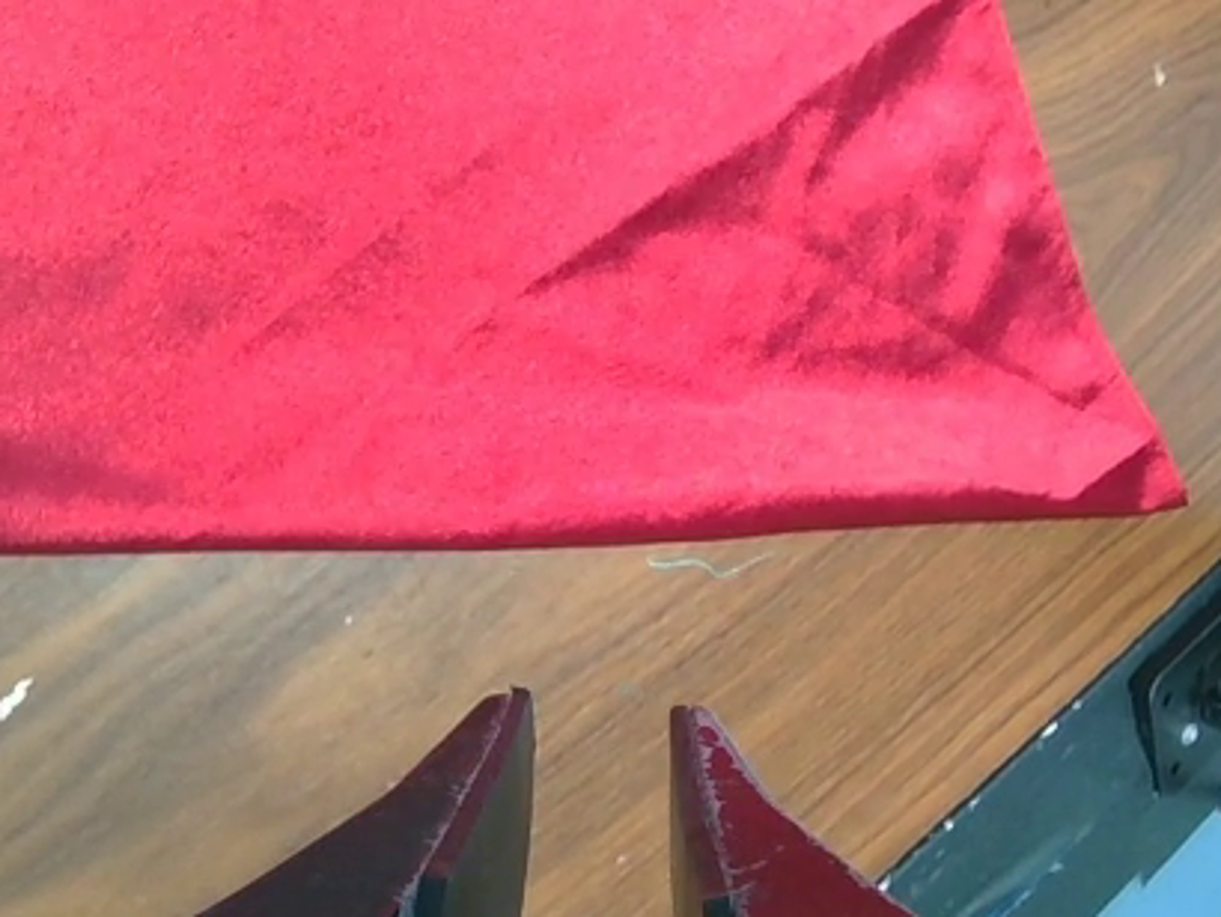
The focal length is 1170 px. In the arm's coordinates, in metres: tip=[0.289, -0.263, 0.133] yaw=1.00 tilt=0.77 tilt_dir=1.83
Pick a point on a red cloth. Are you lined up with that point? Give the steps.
Red cloth: at (189, 174)
Spot straight below the gripper: (308, 500)
Offset right in the image ≈ -0.017 m
Offset up in the image ≈ 0.065 m
Image right, in the arm's axes = (cos(yaw), sin(yaw)) = (cos(1.00), sin(1.00)) = (0.540, 0.841)
Image up, in the arm's axes = (-sin(yaw), cos(yaw)) = (-0.841, 0.540)
Move = offset right * image right + offset up * image up = -0.017 * (0.540, 0.841) + 0.065 * (-0.841, 0.540) = (-0.064, 0.021) m
Target = tip + move = (0.289, -0.263) + (-0.064, 0.021) = (0.225, -0.242) m
Distance to move = sqrt((-0.064)^2 + 0.021^2) = 0.067 m
Lined up (within 0.02 m)? 0.067 >= 0.02, so no
